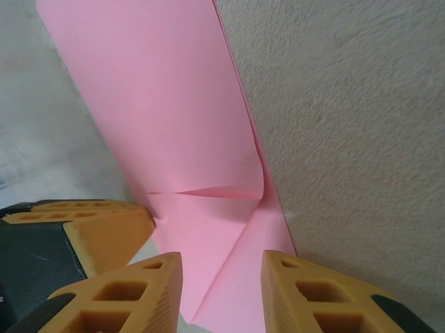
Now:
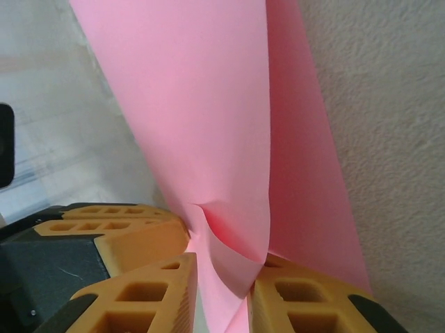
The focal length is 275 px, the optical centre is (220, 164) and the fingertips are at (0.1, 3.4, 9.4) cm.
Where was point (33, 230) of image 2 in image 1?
[2, 220]
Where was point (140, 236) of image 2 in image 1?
[107, 222]
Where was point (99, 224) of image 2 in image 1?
[68, 214]
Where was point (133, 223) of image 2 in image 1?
[101, 212]
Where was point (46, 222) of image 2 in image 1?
[15, 214]
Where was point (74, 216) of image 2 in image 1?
[42, 209]
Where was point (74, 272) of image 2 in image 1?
[43, 256]
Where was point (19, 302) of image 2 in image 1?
out of view
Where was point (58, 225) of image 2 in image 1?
[27, 216]
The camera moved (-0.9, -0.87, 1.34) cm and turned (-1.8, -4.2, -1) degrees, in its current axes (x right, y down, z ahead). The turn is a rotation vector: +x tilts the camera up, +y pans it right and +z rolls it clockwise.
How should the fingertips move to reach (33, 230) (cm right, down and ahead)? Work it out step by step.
Same point in image 1: (2, 220)
Lens distortion: small
With the camera's turn undone = (2, 220) rotated by (1.8, 4.2, 1) degrees = (33, 205)
Parallax in y = 205 − 230 = -25 px
Pixels from centre = 205 − 164 = 41 px
Depth = (focal length × move down − pixels from centre × move ahead) / parallax = (275 × (-0.87) − 41 × 1.34) / (-25) = (-239.25 − 54.94) / (-25) = -294.19 / (-25) = 11.8 cm
Right of the camera = (x − centre x) × depth / focal length = (33 − 220) × 11.8 / 275 = -8.0 cm
Down from the camera = (y − centre y) × depth / focal length = (230 − 164) × 11.8 / 275 = 2.8 cm
From the fingertips = (right, down, depth) − fingertips = (-8.0, 2.8, 11.8) − (0.1, 3.4, 9.4) = (-8.1, -0.6, 2.4) cm
Between the fingers? no
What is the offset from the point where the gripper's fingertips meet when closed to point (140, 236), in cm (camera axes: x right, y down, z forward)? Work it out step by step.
Same point in image 1: (107, 222)
Lens distortion: small
With the camera's turn undone = (107, 222) rotated by (1.8, 4.2, 1) degrees = (130, 210)
Parallax in y = 210 − 236 = -26 px
Pixels from centre = 210 − 164 = 46 px
Depth = (focal length × move down − pixels from centre × move ahead) / parallax = (275 × (-0.87) − 46 × 1.34) / (-26) = (-239.25 − 61.64) / (-26) = -300.89 / (-26) = 11.6 cm
Right of the camera = (x − centre x) × depth / focal length = (140 − 220) × 11.6 / 275 = -3.4 cm
Down from the camera = (y − centre y) × depth / focal length = (236 − 164) × 11.6 / 275 = 3.0 cm
From the fingertips = (right, down, depth) − fingertips = (-3.4, 3.0, 11.6) − (0.1, 3.4, 9.4) = (-3.5, -0.4, 2.2) cm
Between the fingers? no
